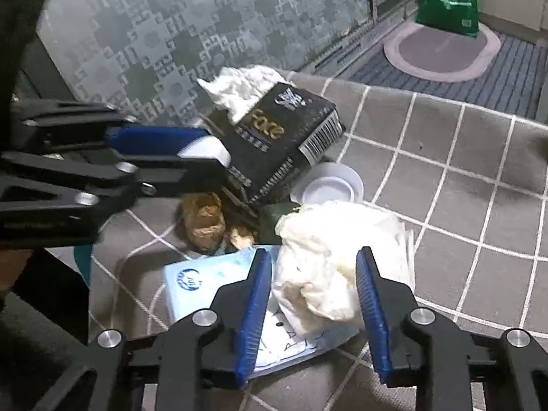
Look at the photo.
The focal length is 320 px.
[request] Judging by depth from the camera, is the white tissue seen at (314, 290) closer or farther than the black box seen at (288, 131)? Return JSON.
[reply] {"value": "closer"}
[request] Please say whether the black box seen at (288, 131) is narrow enough for gripper fingers that open to 0.13 m. Return JSON.
[reply] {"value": true}
[request] vertically in the picture, does the white tissue go down or up to reach the black box seen at (288, 131)? Return JSON.
[reply] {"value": "up"}
